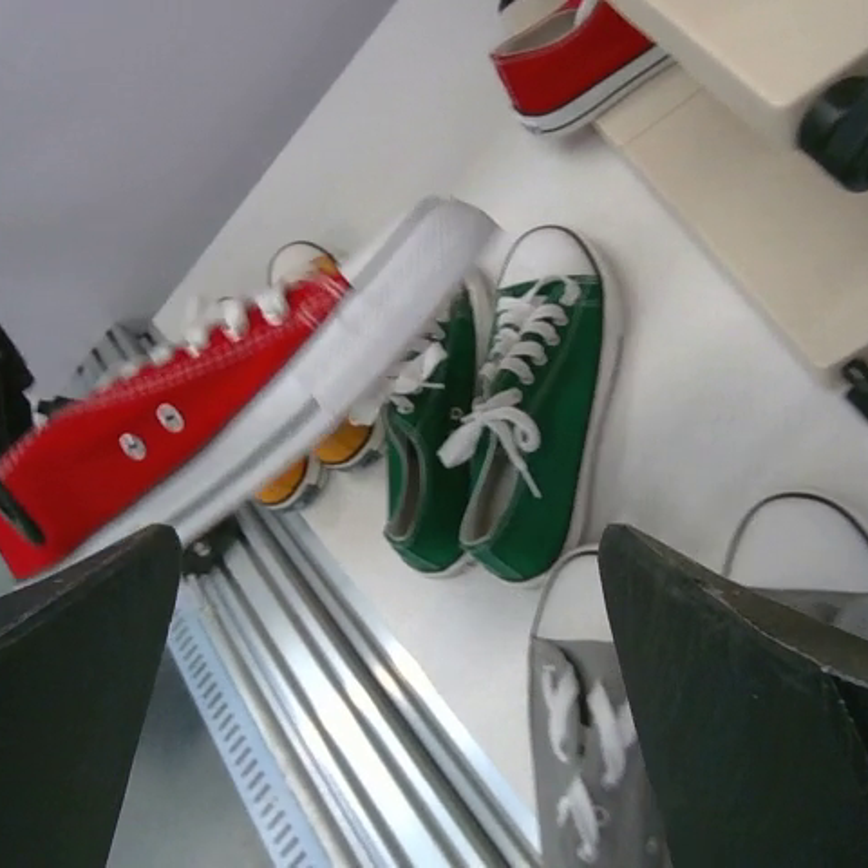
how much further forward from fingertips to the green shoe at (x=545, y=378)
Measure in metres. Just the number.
0.235

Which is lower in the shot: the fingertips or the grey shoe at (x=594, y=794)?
the grey shoe at (x=594, y=794)

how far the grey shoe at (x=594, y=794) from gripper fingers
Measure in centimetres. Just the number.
25.0

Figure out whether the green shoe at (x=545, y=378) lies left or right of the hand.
right

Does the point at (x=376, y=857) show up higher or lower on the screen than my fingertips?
lower

